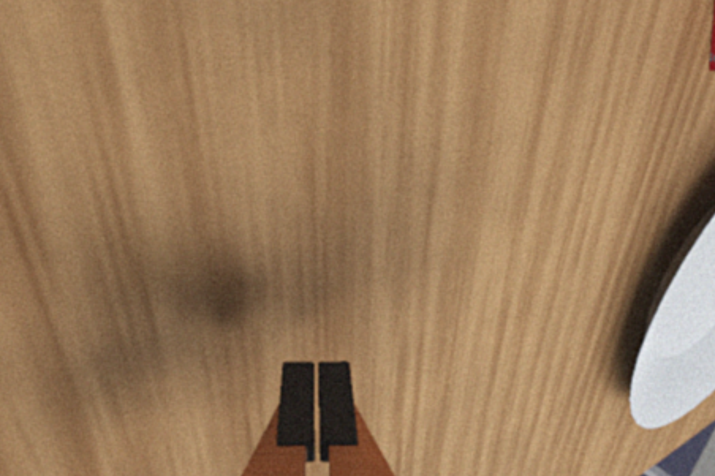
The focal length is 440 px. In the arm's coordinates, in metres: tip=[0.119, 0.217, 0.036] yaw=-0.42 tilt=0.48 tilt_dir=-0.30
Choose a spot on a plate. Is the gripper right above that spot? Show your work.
Plate: at (698, 315)
Spot straight below the gripper: (290, 336)
Offset right in the picture ~ 0.338 m
Offset up in the picture ~ -0.102 m (measured in the arm's xy plane; from this camera angle, the point appears above the landing spot)
Picture right, in the arm's axes = (cos(yaw), sin(yaw)) = (cos(-0.42), sin(-0.42)) = (0.913, -0.408)
Picture up, in the arm's axes = (-sin(yaw), cos(yaw)) = (0.408, 0.913)
Move = offset right * picture right + offset up * picture up = 0.338 * (0.913, -0.408) + (-0.102) * (0.408, 0.913) = (0.267, -0.231) m
New position = tip + move = (0.119, 0.217) + (0.267, -0.231) = (0.386, -0.014) m
Distance to move = sqrt(0.267**2 + (-0.231)**2) = 0.353 m
Lined up (within 0.02 m)? 0.353 >= 0.02, so no
